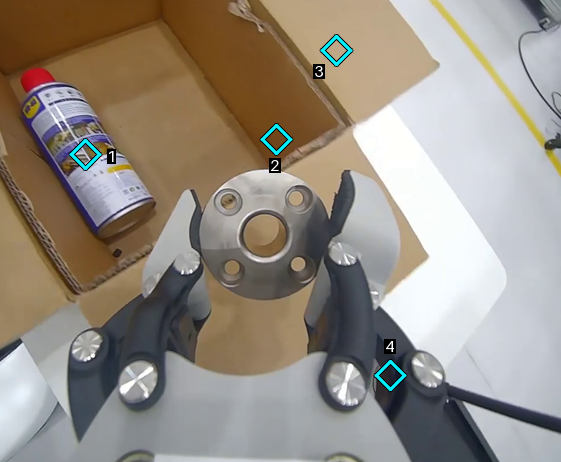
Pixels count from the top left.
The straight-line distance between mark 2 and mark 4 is 28 cm.
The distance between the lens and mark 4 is 8 cm.
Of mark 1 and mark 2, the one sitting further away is mark 2.
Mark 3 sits 22 cm from the camera.
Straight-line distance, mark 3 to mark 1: 25 cm.
